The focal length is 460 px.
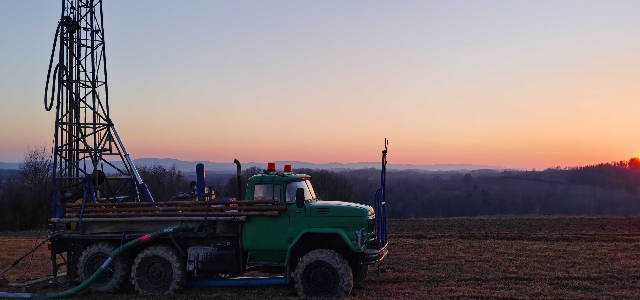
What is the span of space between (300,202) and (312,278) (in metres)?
1.63

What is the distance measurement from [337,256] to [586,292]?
532 centimetres

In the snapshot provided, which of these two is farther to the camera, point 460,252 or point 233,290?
point 460,252

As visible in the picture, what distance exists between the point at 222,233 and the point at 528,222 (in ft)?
95.9

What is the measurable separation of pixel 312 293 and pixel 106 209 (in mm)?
5407

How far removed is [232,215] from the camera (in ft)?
34.2

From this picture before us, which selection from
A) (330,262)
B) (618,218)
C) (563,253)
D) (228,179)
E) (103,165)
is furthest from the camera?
(228,179)

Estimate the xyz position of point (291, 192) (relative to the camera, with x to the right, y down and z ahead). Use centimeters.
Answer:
(-64, 95, 1036)

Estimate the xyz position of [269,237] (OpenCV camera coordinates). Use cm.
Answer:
(-113, 195, 1026)

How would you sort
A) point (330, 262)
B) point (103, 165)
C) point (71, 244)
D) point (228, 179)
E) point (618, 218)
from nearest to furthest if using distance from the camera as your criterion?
1. point (330, 262)
2. point (71, 244)
3. point (103, 165)
4. point (618, 218)
5. point (228, 179)

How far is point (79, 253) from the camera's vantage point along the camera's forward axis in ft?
37.0

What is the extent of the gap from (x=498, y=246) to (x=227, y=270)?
1069cm

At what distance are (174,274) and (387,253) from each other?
22.9 feet

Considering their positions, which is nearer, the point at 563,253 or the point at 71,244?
the point at 71,244

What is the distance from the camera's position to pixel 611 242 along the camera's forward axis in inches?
690

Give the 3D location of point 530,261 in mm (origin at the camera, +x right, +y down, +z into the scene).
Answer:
(6098, 3247, 13275)

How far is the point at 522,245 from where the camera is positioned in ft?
55.0

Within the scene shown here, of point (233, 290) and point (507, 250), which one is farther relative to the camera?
point (507, 250)

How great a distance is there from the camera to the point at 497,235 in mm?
20835

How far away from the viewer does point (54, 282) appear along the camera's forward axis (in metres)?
11.5

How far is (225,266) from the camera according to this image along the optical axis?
34.0ft

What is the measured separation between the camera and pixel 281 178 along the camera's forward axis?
10.5 metres

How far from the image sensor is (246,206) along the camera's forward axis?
1040 cm
